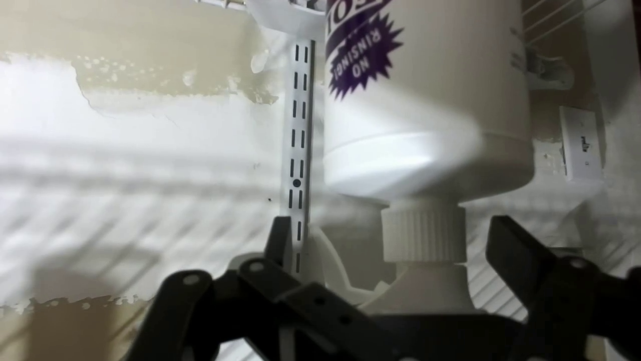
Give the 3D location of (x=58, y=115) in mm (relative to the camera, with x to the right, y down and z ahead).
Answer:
(-234, -60, 325)

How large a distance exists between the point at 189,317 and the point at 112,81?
0.326 metres

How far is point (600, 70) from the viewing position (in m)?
0.573

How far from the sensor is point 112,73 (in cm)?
34.4

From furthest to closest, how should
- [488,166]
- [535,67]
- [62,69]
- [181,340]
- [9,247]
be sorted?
[535,67], [62,69], [9,247], [488,166], [181,340]

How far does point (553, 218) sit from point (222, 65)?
464 millimetres

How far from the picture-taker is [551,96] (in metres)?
0.530

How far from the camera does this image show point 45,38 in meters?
0.330

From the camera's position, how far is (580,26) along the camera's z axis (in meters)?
0.574

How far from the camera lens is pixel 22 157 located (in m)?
0.311

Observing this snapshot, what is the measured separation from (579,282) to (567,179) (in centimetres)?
49.4

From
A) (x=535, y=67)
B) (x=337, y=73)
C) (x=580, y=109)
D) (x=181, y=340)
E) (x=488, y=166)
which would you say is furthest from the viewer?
(x=580, y=109)

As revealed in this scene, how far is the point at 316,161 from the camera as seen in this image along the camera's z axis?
0.395 metres

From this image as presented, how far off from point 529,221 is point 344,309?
18.76 inches

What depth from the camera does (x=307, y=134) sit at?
0.396 m

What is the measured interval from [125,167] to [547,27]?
0.600m

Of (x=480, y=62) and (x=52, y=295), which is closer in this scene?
(x=480, y=62)

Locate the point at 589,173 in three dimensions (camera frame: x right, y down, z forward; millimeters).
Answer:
(384, -13, 531)

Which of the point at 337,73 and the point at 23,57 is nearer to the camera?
the point at 337,73

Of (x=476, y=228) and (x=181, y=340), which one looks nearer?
(x=181, y=340)

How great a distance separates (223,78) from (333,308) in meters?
0.337

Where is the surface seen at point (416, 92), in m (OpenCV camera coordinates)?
(0.030, -0.029, 0.117)

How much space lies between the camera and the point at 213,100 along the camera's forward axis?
14.60 inches
